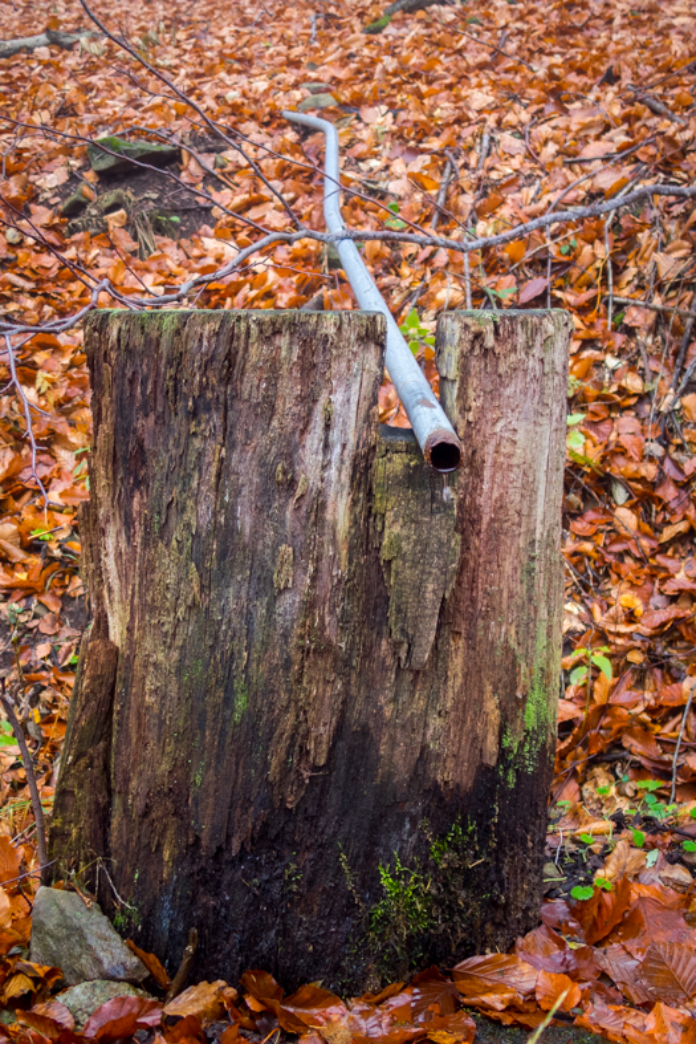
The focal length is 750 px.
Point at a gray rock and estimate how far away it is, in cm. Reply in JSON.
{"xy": [80, 941], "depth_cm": 75.3}
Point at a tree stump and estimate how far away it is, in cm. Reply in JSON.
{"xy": [316, 641], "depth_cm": 72.9}
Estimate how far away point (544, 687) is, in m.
0.79
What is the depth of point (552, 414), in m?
0.76
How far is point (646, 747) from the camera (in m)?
1.12
